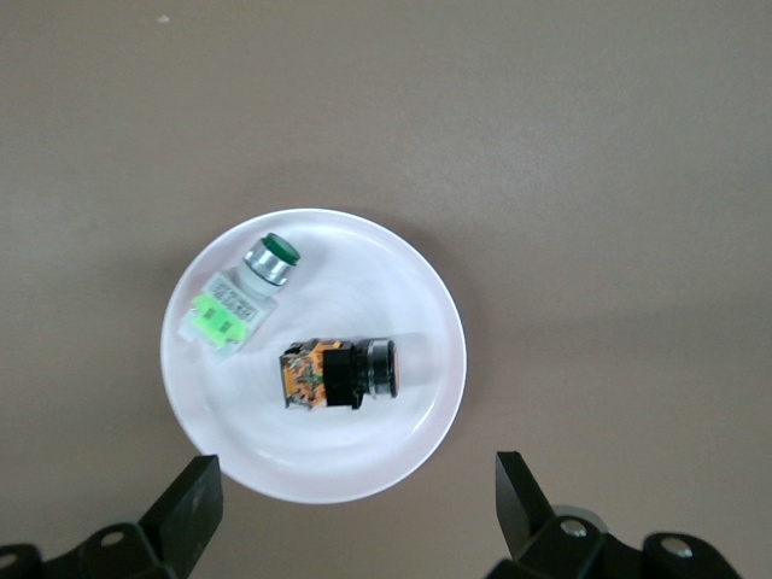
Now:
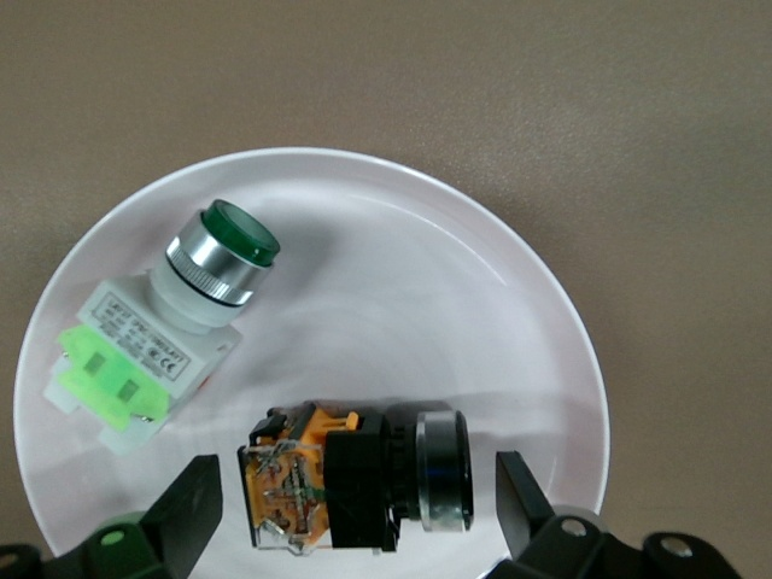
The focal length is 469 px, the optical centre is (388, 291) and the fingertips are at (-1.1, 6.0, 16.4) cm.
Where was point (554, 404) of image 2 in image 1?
[440, 340]
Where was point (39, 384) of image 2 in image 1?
[175, 326]
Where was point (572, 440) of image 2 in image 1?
[449, 359]
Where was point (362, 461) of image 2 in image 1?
[341, 361]
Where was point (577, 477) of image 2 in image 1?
[452, 378]
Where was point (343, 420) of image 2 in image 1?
[331, 345]
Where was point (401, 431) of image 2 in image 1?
[361, 350]
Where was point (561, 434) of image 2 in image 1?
[444, 356]
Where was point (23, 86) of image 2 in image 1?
[164, 171]
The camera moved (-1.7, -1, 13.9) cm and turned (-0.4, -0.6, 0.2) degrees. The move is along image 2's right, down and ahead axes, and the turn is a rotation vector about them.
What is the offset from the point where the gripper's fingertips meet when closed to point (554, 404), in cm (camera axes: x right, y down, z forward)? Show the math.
Same point in image 1: (440, 340)
Lens distortion: small
With the camera's turn undone = (440, 340) rotated by (0.4, 0.6, -0.2) degrees = (445, 337)
Disparity in x = 445 − 554 = -109 px
Pixels from centre = 445 − 388 = 57 px
Depth = (focal length × move right − pixels from centre × move ahead) / disparity = (469 × (-1.7) − 57 × 13.9) / (-109) = (-797.3 − 792.3) / (-109) = -1589.6 / (-109) = 14.6 cm
Right of the camera = (x − centre x) × depth / focal length = (554 − 388) × 14.6 / 469 = 5.2 cm
Down from the camera = (y − centre y) × depth / focal length = (404 − 291) × 14.6 / 469 = 3.5 cm
From the fingertips = (right, down, depth) − fingertips = (5.2, 3.5, 14.6) − (-1.1, 6.0, 16.4) = (6.3, -2.5, -1.8) cm
Would the fingertips close on that exact spot? no
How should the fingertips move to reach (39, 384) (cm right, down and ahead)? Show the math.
Same point in image 1: (175, 326)
Lens distortion: small
With the camera's turn undone = (175, 326) rotated by (0.4, 0.6, -0.2) degrees = (181, 323)
Disparity in x = 181 − 39 = 142 px
Pixels from centre = 181 − 388 = -207 px
Depth = (focal length × move right − pixels from centre × move ahead) / disparity = (469 × (-1.7) − (-207) × 13.9) / 142 = (-797.3 − (-2877.3)) / 142 = 2080 / 142 = 14.6 cm
Right of the camera = (x − centre x) × depth / focal length = (39 − 388) × 14.6 / 469 = -10.9 cm
Down from the camera = (y − centre y) × depth / focal length = (384 − 291) × 14.6 / 469 = 2.9 cm
From the fingertips = (right, down, depth) − fingertips = (-10.9, 2.9, 14.6) − (-1.1, 6.0, 16.4) = (-9.8, -3.1, -1.8) cm
Would the fingertips close on that exact spot? no
